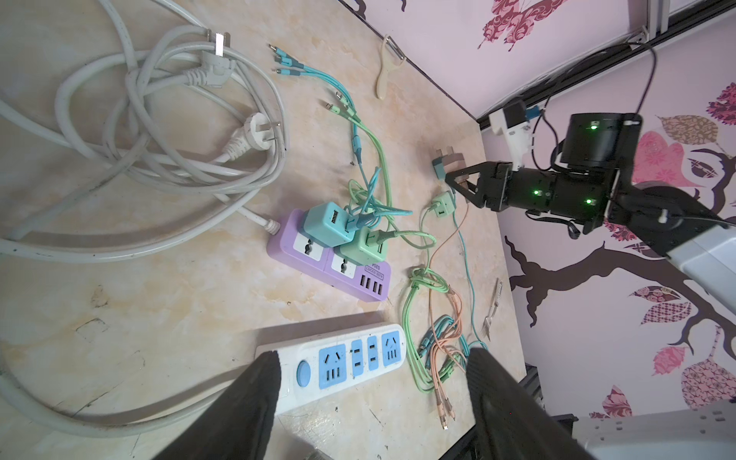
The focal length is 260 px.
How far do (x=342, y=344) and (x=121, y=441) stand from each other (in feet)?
0.567

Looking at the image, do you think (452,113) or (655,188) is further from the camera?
(452,113)

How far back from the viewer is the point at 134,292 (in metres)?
0.194

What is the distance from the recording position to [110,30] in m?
0.217

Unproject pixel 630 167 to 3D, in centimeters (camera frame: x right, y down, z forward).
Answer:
(30.1, -5.5, 29.9)

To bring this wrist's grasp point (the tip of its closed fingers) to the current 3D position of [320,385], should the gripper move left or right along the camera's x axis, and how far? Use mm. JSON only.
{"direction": "left", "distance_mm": 50}

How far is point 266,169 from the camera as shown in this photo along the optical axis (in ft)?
0.838

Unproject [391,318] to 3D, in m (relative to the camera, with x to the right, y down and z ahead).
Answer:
(0.029, 0.137, 0.379)

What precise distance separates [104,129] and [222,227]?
0.104 meters

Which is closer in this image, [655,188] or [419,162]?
[655,188]

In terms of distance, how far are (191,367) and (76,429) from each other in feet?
0.201

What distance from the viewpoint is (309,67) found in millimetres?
360

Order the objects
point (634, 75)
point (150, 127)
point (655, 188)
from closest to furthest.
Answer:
point (150, 127), point (655, 188), point (634, 75)

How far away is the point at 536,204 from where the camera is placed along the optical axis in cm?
36.1

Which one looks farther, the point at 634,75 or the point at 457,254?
the point at 634,75

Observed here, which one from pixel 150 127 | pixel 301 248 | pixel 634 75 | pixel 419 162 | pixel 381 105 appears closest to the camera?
pixel 150 127

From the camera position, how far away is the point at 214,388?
21.6cm

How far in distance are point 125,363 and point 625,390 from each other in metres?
0.918

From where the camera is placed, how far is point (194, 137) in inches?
9.65

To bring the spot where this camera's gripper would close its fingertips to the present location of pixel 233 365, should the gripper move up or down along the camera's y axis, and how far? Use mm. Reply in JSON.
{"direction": "down", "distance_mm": 71}

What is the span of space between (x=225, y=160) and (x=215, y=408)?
0.231 meters

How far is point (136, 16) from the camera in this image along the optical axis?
23.1 centimetres

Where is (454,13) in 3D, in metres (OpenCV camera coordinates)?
(0.178, -0.417, 0.560)

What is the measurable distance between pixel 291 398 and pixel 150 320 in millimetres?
128

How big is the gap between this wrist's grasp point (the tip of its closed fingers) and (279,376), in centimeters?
3.5

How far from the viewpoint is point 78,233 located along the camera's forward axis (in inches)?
7.13

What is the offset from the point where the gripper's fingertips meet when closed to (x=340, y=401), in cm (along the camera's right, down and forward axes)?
(-3.5, 14.4, 19.9)
